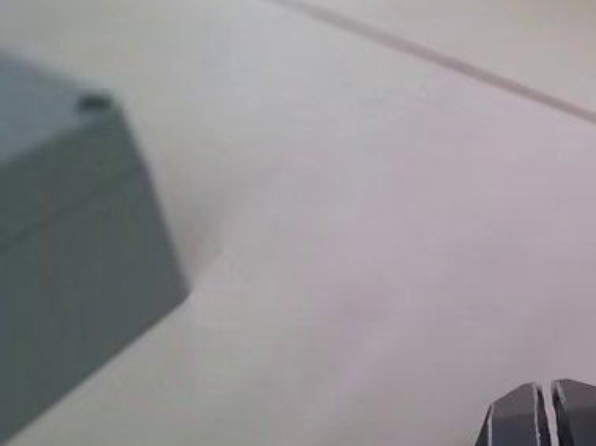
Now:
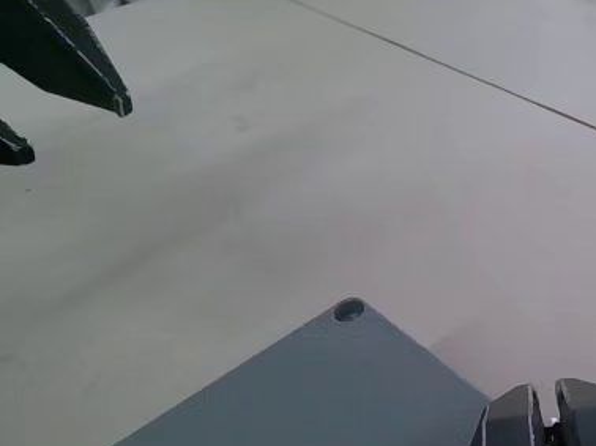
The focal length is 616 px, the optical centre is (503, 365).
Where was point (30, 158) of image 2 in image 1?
out of view
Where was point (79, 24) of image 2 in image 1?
out of view
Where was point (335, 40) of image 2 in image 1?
out of view
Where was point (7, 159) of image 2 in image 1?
out of view
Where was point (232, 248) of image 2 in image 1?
out of view
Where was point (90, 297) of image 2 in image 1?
out of view
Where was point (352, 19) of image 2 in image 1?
out of view
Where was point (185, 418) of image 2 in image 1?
out of view
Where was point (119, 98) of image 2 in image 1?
out of view
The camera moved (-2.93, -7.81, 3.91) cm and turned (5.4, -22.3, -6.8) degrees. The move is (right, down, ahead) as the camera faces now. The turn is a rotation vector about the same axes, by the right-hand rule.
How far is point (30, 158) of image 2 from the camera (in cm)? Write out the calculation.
In image 1: out of view, so can't triangulate
Estimated depth ≈ 14.6 cm
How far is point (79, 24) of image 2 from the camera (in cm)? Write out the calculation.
In image 1: out of view, so can't triangulate
Estimated depth ≈ 15.3 cm
